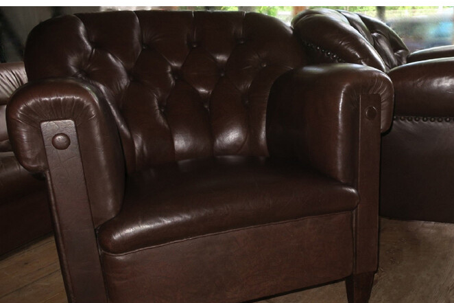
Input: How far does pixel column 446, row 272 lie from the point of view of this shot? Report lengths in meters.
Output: 2.095 m.
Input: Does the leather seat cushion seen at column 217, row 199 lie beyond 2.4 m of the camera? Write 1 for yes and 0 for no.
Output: 0
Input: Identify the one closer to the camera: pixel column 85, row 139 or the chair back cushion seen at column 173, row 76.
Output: Pixel column 85, row 139.
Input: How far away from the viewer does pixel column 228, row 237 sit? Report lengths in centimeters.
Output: 165.8 cm.
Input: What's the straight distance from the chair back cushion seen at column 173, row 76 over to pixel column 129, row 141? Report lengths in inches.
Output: 9.1 in.
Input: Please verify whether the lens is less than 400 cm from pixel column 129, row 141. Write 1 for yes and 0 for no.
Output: 1
